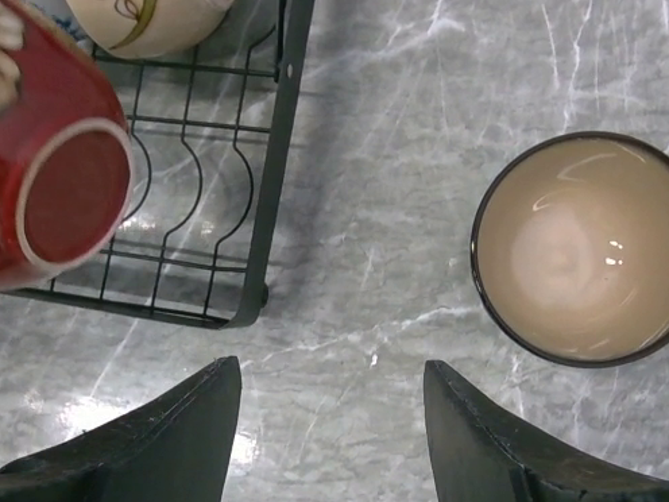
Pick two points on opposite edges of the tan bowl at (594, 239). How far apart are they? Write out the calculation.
Physical size: about 12.3 cm
Opposite edges: (592, 132), (592, 366)
Size in pixels = 366 - 132 = 234 px
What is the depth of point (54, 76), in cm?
17.1
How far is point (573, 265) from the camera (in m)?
0.333
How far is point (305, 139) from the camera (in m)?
0.359
